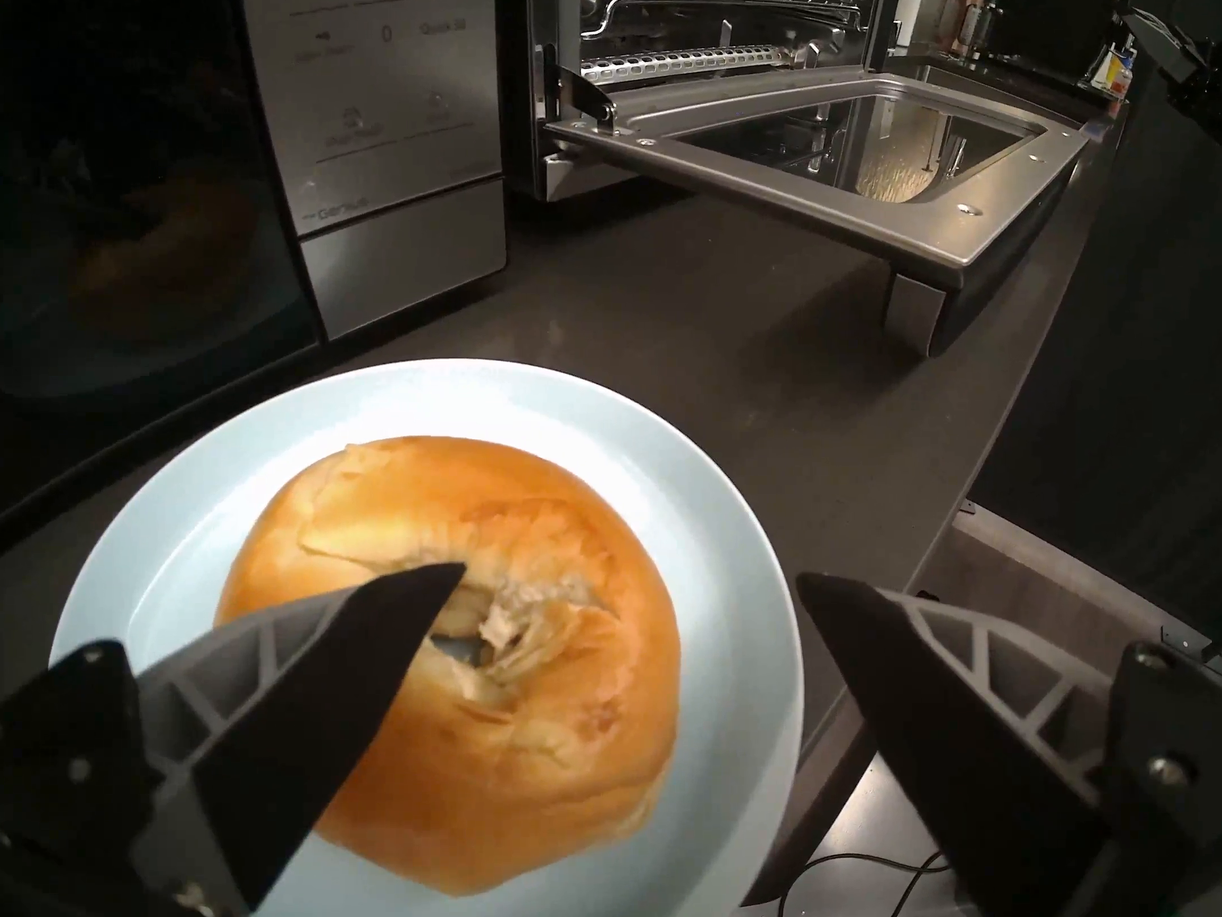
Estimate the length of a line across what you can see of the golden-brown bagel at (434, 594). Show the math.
True size ≈ 9.0 cm
Opposite edges: (361, 444), (564, 857)
Size in pixels = √((564 - 361)² + (857 - 444)²) = 460 px
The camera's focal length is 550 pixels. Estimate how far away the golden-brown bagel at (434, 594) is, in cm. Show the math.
Depth = focal length · true size / size in pixels = 550 · 9.0 / 460 = 10.8 cm
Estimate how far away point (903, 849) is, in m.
0.72
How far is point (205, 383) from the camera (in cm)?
16.9
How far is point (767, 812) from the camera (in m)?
0.11
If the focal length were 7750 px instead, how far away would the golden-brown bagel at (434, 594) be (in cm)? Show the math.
Depth = focal length · true size / size in pixels = 7750 · 9.0 / 460 = 151.6 cm
